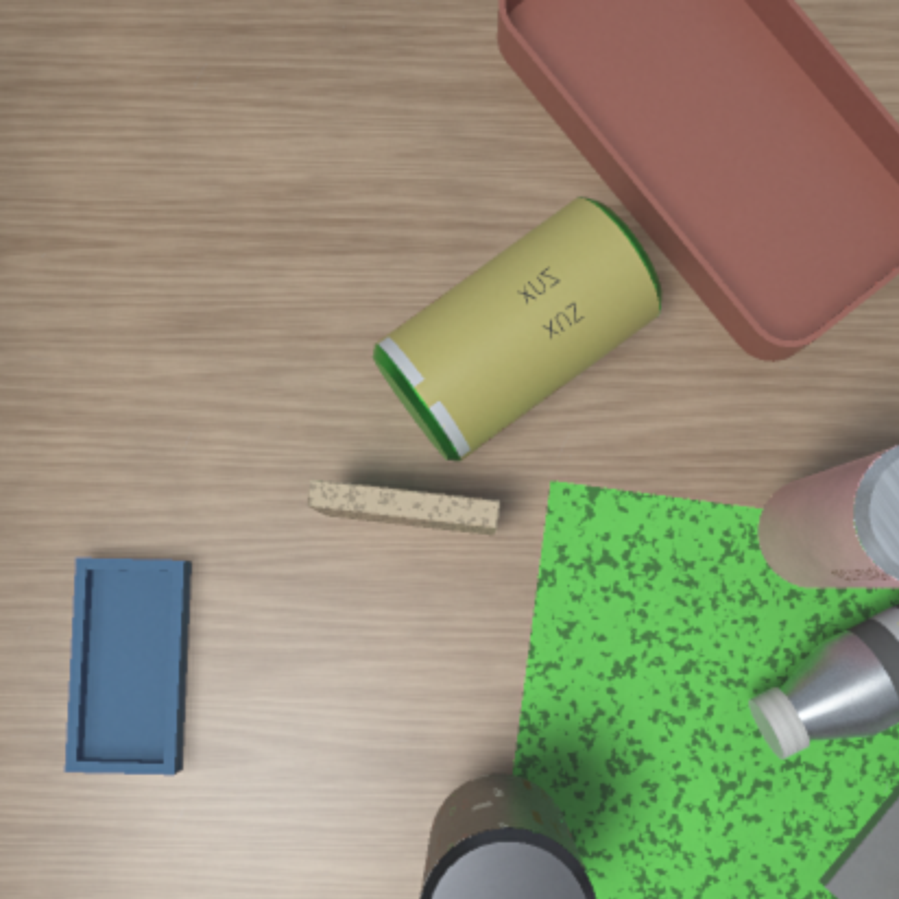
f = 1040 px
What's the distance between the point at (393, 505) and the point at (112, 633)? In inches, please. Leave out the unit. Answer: 6
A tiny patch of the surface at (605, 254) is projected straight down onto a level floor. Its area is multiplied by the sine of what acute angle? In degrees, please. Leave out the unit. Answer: 88
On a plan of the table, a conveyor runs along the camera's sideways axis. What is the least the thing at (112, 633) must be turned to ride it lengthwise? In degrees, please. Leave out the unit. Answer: 88
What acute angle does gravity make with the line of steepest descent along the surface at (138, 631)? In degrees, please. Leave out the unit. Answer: 90
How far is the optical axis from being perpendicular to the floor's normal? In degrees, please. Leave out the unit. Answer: 82
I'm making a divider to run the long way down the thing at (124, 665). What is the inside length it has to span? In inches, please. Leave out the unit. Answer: 4
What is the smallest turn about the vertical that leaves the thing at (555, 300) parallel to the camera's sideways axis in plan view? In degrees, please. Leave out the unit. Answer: 36
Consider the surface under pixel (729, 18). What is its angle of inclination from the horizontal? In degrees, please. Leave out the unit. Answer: 0
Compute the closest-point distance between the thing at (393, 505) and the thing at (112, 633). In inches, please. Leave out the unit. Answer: 3
